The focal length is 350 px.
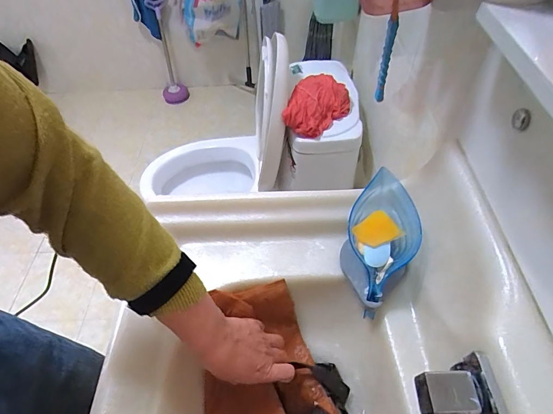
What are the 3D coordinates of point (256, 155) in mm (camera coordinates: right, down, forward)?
(-75, -190, 1287)

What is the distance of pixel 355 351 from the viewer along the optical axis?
51.3 cm

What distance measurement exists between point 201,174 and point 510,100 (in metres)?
1.179

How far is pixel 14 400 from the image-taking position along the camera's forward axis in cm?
43.1

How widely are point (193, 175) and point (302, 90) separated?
2.247 feet

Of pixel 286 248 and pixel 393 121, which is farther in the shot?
pixel 393 121

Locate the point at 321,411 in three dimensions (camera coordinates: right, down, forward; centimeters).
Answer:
(6.1, 27.6, 47.4)

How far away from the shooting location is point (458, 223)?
1.352 ft

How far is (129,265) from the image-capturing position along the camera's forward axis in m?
0.323

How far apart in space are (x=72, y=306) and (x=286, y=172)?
1061 millimetres

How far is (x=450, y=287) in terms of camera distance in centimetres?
39.9

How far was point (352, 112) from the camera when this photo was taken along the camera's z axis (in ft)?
3.037

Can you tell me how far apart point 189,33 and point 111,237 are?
1.863 metres

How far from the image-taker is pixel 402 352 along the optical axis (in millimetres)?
439

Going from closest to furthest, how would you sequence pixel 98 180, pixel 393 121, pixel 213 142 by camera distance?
pixel 98 180, pixel 393 121, pixel 213 142

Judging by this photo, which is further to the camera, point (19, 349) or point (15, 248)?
point (15, 248)

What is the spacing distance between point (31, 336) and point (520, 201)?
675 millimetres

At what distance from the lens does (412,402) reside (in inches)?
15.88

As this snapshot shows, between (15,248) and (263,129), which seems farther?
(15,248)

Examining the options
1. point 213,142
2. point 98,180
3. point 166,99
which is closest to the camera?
point 98,180

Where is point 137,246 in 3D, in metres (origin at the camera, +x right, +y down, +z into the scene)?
(-0.127, 0.036, 0.322)

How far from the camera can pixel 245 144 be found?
4.292 feet

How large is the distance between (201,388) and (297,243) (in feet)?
0.781
